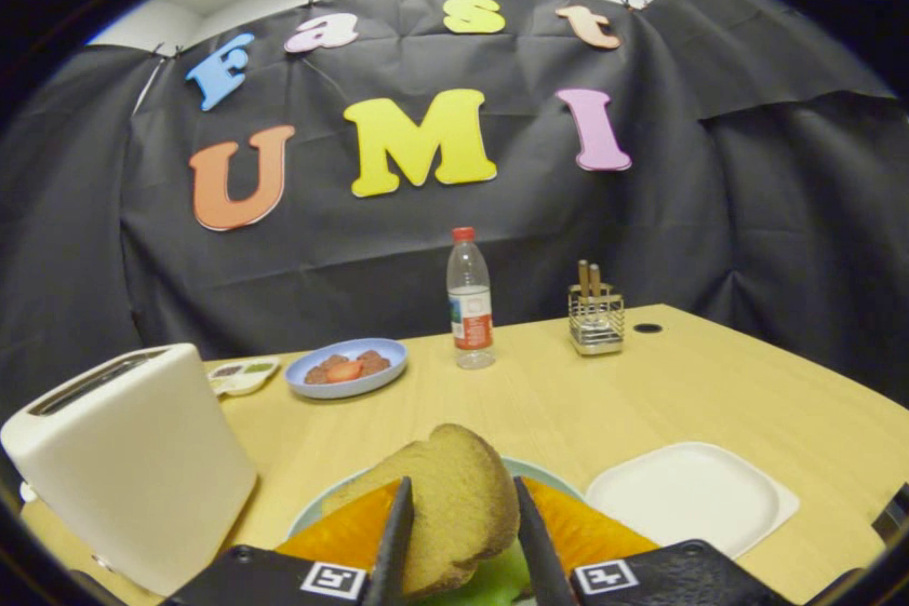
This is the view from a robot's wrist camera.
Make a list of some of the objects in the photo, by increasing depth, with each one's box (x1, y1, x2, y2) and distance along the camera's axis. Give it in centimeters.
- white square plate: [586, 442, 800, 558], 20.6 cm
- plastic bottle: [446, 227, 494, 369], 50.5 cm
- metal utensil holder: [569, 283, 624, 355], 53.5 cm
- blue plate: [284, 338, 407, 400], 59.2 cm
- orange letter: [189, 125, 295, 231], 69.9 cm
- yellow letter: [343, 89, 497, 198], 75.0 cm

